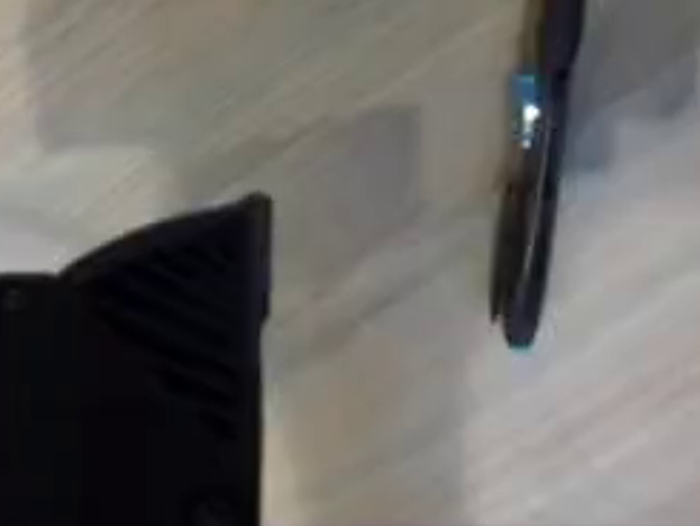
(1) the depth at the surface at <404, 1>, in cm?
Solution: 28.3 centimetres
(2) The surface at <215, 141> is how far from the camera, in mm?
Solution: 290 millimetres
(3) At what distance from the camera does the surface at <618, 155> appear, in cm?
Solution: 31.7 centimetres
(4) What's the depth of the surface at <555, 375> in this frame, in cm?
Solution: 34.9 centimetres
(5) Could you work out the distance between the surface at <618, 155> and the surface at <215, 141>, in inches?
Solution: 4.8 inches
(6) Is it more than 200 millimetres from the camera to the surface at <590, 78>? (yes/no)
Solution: Yes
